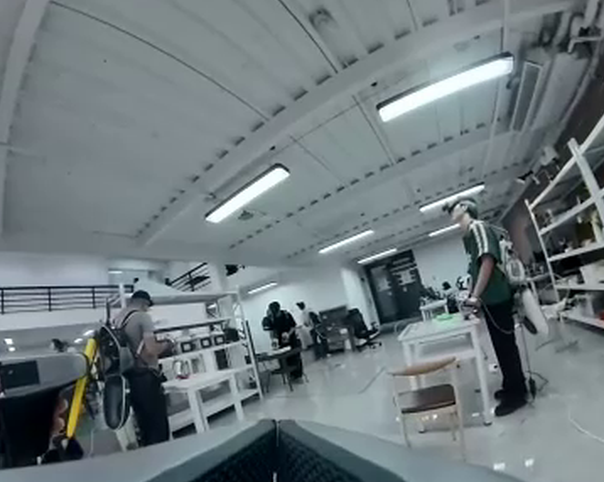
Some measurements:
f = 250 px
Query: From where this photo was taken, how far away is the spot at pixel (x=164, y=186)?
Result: 285.7 centimeters from the camera.
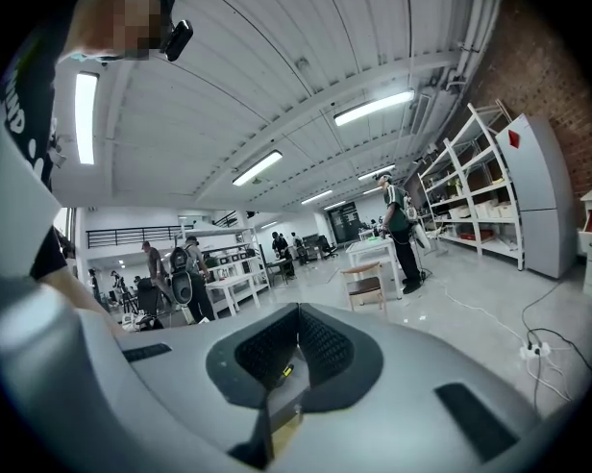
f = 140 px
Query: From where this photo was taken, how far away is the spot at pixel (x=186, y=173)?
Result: 245.0 centimeters from the camera.
